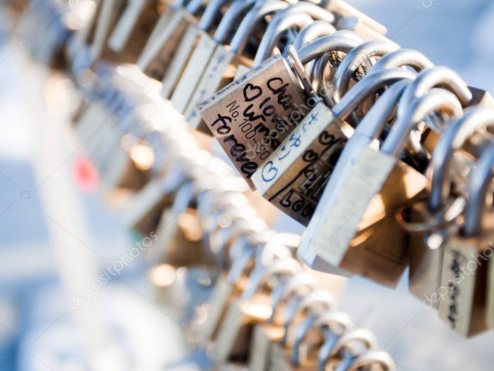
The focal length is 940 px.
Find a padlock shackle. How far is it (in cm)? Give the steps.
Position in the image: (453, 144)
Edges: (427, 206), (479, 107)
Size in the image = √((479 - 427)² + (206 - 107)²) = 112 px
Actual size ≈ 3.7 cm
Distance = focal length · actual size / size in the image = 940 · 3.7 / 112 = 31.1 cm
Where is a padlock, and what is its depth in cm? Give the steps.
Position in the image: (321, 147)
Edges: (265, 197), (405, 70)
Size in the image = √((405 - 265)² + (197 - 70)²) = 189 px
Actual size ≈ 7.2 cm
Distance = focal length · actual size / size in the image = 940 · 7.2 / 189 = 35.8 cm
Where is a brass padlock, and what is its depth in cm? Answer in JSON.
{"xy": [483, 229], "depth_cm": 30.6}
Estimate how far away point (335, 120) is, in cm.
34.5
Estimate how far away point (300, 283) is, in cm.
45.4
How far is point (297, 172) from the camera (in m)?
0.356
